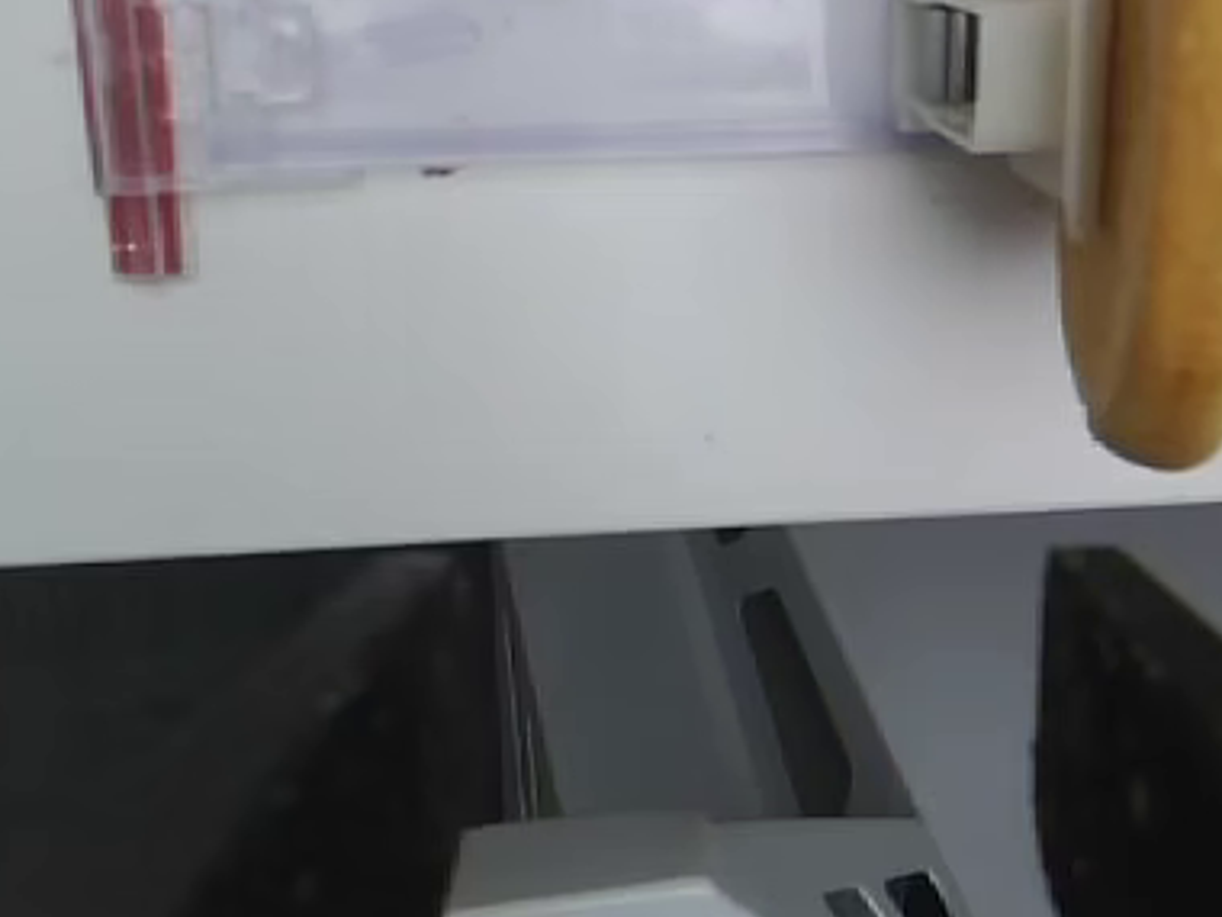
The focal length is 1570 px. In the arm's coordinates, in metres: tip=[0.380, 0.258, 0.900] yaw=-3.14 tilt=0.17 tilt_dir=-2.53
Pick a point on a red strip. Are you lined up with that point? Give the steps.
Red strip: pixel (136, 62)
Going straight down, the gripper lands at: (620, 243)
Error right in the picture ≈ -0.071 m
Error up in the picture ≈ 0.030 m
Picture right, in the arm's axes = (cos(yaw), sin(yaw)) = (cos(-3.14), sin(-3.14)) = (-1.000, -0.002)
Picture up, in the arm's axes = (-sin(yaw), cos(yaw)) = (0.002, -1.000)
Move = error right × picture right + error up × picture up = -0.071 × (-1.000, -0.002) + 0.030 × (0.002, -1.000) = (0.071, -0.030) m
Goal = tip + move = (0.380, 0.258) + (0.071, -0.030) = (0.451, 0.228) m
Length of the move = √(0.071² + (-0.030)²) = 0.077 m
Lined up (within 0.02 m)? 0.077 ≥ 0.02, so no
